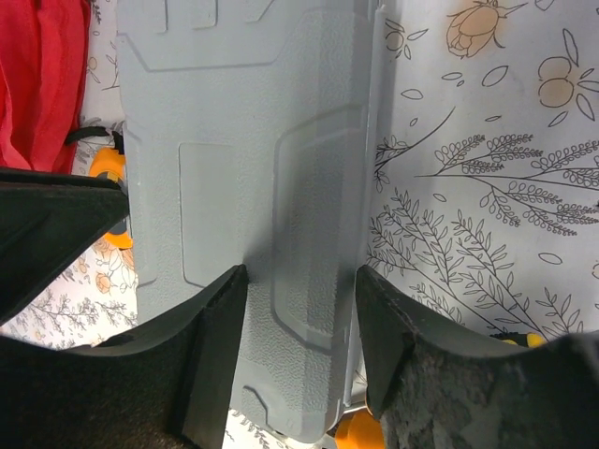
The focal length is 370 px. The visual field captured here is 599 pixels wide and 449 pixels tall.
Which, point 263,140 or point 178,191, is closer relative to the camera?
point 263,140

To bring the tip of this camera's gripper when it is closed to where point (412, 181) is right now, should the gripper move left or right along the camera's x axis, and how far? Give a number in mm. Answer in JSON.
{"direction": "right", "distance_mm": 48}

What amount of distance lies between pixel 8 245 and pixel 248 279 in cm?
9.5

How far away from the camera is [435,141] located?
15.1 centimetres

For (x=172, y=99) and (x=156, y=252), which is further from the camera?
(x=156, y=252)

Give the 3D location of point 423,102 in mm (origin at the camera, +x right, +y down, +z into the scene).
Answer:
(50, -52, 150)

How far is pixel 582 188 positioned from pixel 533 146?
0.89 inches

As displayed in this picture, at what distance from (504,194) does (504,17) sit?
0.06 metres

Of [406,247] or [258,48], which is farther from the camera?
[406,247]

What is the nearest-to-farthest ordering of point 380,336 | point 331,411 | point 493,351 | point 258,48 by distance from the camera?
point 493,351 → point 380,336 → point 258,48 → point 331,411

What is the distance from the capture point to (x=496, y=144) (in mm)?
141

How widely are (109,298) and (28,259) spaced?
15.1 cm

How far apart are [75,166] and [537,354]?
313 mm

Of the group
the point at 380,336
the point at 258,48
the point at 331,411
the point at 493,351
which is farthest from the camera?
the point at 331,411

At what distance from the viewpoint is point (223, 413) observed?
0.343ft

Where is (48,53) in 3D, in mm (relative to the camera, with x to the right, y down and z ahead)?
(-175, -120, 249)

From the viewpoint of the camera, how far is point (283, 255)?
0.15 m

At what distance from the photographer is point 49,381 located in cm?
3.9

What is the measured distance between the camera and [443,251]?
159mm

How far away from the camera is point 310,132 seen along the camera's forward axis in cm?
13.5

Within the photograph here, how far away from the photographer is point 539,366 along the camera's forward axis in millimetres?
38

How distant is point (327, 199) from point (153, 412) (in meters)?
0.10

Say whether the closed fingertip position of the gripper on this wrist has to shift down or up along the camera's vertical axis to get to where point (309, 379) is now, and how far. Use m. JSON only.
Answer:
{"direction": "down", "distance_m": 0.045}

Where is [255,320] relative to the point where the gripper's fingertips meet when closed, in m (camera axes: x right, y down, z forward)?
(-0.020, 0.021, 0.010)

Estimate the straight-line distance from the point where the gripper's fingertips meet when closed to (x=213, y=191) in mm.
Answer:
50

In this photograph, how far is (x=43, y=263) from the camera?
15.5cm

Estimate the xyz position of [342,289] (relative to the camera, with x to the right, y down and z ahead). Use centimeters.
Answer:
(1.6, 2.5, 14.9)
